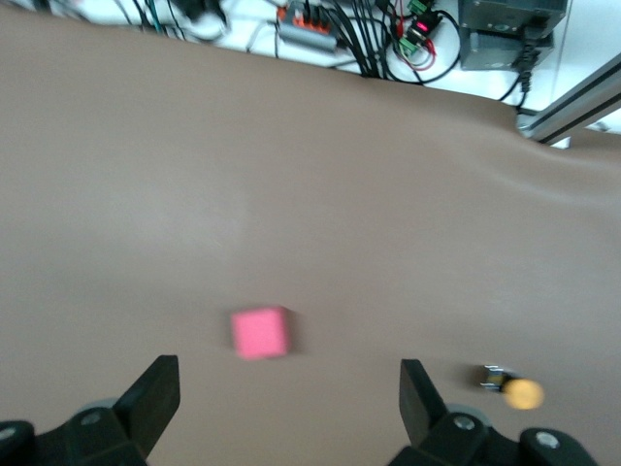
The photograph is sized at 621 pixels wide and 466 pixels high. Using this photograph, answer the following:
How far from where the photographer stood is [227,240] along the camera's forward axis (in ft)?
1.92

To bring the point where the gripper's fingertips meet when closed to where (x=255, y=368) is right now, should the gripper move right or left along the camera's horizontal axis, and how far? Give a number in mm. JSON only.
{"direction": "left", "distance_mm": 77}

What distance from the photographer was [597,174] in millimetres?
565

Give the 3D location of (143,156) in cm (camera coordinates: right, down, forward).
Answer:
(-27.4, -12.9, 60.2)

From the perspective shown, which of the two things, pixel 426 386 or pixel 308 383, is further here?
pixel 308 383

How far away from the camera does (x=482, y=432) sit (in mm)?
100

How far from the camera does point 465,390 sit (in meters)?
0.55

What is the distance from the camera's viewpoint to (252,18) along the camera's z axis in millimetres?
611

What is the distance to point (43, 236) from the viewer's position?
0.60 meters

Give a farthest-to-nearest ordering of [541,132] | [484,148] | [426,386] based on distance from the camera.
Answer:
[484,148] > [541,132] > [426,386]

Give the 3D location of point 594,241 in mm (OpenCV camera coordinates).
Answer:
(420, 6, 558)

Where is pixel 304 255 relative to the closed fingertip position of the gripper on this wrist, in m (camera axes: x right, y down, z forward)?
(-0.004, -0.034, 0.413)

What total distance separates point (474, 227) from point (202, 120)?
45.8 cm

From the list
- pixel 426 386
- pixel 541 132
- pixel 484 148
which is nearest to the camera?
pixel 426 386

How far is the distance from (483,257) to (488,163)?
0.475 feet

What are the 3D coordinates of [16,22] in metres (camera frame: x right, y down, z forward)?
(-0.499, -0.361, 0.631)

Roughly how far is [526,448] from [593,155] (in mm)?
627

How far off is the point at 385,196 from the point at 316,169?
11.5 centimetres

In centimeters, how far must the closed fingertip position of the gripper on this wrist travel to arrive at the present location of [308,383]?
42.7

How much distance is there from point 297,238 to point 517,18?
428 mm

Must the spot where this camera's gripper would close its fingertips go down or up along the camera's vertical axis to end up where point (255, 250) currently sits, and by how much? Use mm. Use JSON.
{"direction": "up", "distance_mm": 41}

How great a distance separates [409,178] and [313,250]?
7.30 inches

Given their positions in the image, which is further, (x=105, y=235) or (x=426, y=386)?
(x=105, y=235)

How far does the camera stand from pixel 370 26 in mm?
590

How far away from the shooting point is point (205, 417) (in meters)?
0.56

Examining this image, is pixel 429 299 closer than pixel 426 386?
No

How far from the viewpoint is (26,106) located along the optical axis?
0.62m
